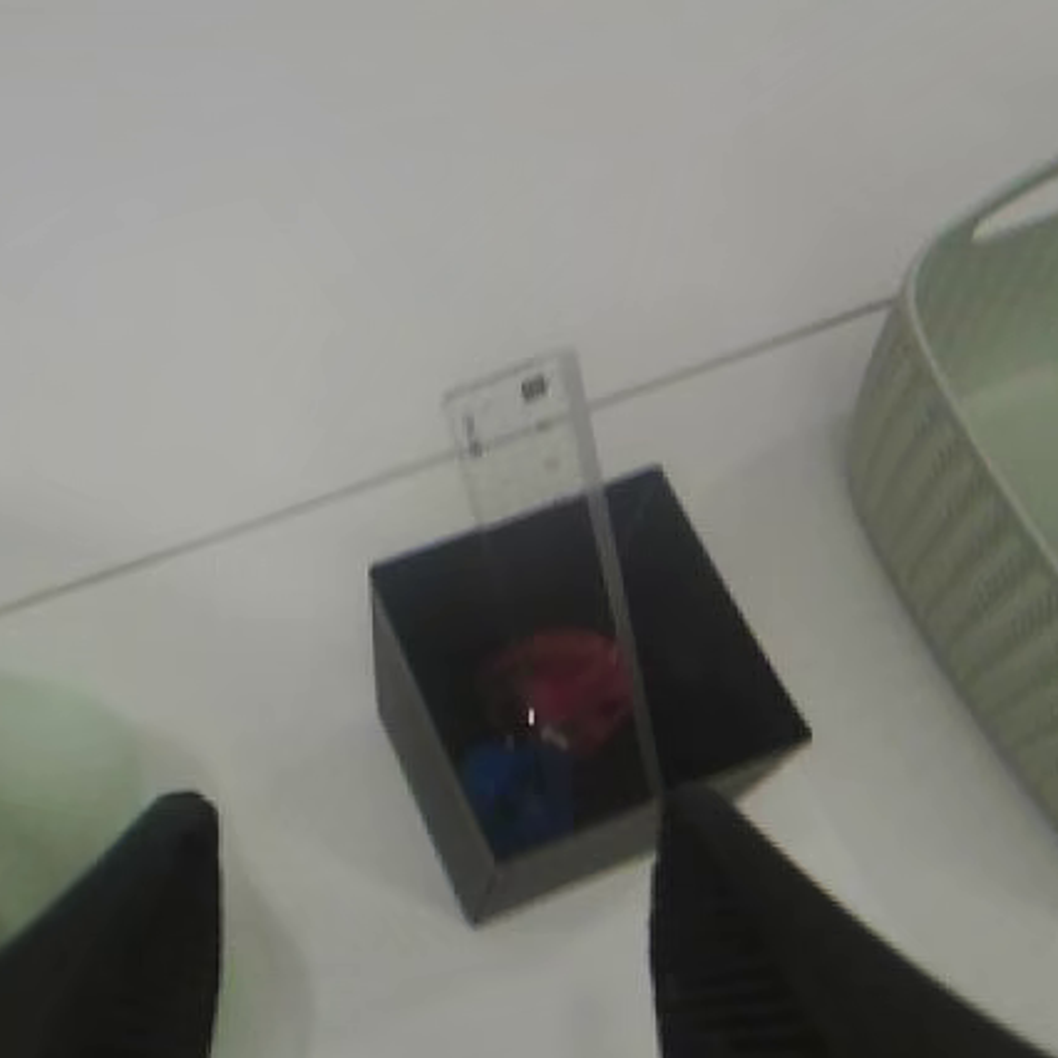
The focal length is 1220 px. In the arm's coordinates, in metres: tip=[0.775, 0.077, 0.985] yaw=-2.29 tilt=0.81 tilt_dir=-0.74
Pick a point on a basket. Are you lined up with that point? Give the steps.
Basket: at (1029, 435)
Spot straight below the gripper: (407, 1043)
Offset right in the image ~ 0.200 m
Offset up in the image ~ 0.187 m
Image right, in the arm's axes = (cos(yaw), sin(yaw)) = (cos(-2.29), sin(-2.29)) = (-0.659, -0.752)
Image up, in the arm's axes = (-sin(yaw), cos(yaw)) = (0.752, -0.659)
Move = offset right * image right + offset up * image up = 0.200 * (-0.659, -0.752) + 0.187 * (0.752, -0.659) = (0.009, -0.274) m
Target = tip + move = (0.775, 0.077) + (0.009, -0.274) = (0.784, -0.197) m
Distance to move = sqrt(0.009**2 + (-0.274)**2) = 0.274 m
Lined up (within 0.02 m)? 0.274 >= 0.02, so no
